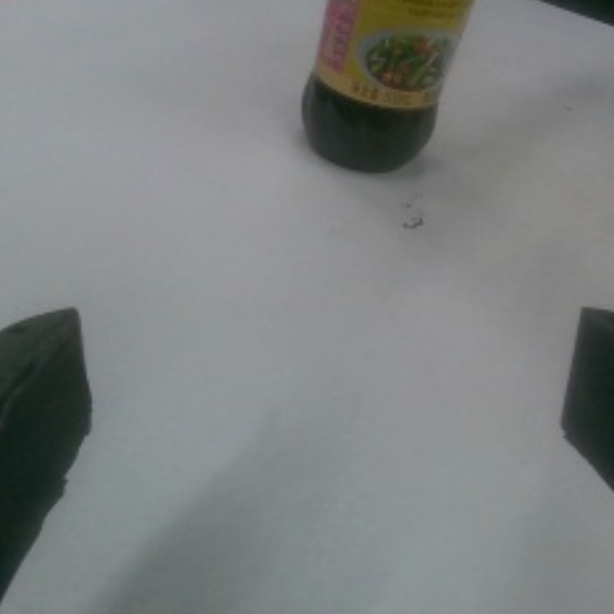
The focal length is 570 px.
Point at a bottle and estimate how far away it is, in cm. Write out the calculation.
Pixel: (392, 32)
Endpoints: (319, 54), (441, 85)
Size in pixels = √((441 − 319)² + (85 − 54)²) = 126 px
Real size ≈ 5.5 cm
Depth = focal length × real size ÷ size in pixels = 570 × 5.5 ÷ 126 = 24.9 cm
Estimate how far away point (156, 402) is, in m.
0.169
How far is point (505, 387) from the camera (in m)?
0.194
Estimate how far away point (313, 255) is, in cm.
22.8
